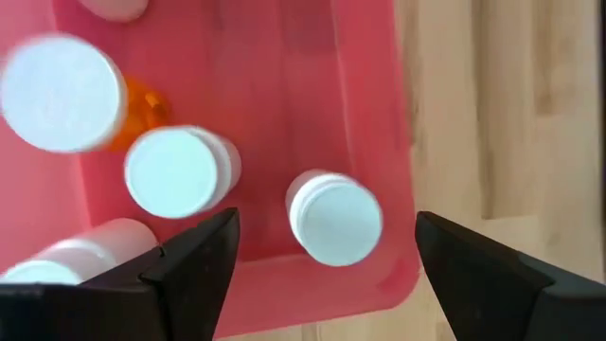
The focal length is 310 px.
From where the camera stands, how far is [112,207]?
0.19 meters

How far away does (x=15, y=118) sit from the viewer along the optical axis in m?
0.12

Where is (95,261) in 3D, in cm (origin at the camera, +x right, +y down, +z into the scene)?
(-9.0, 3.8, 13.1)

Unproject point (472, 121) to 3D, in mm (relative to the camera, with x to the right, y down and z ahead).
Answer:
(113, -35, 206)

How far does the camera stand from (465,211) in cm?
21.1

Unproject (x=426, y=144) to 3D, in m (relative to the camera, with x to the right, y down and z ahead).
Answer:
(0.081, -0.019, 0.204)

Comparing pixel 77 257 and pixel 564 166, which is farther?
pixel 564 166

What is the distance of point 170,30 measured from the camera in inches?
7.21

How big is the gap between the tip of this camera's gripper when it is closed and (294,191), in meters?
0.07

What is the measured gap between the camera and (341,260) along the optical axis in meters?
0.13

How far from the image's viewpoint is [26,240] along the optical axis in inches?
7.25

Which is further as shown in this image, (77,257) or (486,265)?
(77,257)

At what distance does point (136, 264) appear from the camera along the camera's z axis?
66 mm

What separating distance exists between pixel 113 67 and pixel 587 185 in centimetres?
30.1

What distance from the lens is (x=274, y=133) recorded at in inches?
7.62

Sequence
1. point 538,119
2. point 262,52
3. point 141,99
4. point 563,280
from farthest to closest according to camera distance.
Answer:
point 538,119 > point 262,52 > point 141,99 > point 563,280

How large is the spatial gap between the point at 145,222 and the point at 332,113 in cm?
13.6

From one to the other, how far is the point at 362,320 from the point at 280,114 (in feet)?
0.49

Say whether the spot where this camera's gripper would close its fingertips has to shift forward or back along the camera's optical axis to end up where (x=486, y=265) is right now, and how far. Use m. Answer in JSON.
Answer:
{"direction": "back", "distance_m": 0.037}

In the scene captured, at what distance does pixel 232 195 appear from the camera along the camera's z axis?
19.4cm

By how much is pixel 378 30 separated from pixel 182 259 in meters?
0.18

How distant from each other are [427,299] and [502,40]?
0.601ft

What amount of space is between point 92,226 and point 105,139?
0.09m

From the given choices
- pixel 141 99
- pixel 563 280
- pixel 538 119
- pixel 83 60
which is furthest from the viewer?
pixel 538 119

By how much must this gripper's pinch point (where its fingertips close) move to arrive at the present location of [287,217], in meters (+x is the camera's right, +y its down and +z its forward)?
(-0.022, 0.009, 0.089)

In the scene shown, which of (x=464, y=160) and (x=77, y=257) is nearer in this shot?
(x=77, y=257)

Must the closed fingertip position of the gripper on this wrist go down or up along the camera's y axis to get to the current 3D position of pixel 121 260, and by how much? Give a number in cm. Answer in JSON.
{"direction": "down", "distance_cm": 2.2}
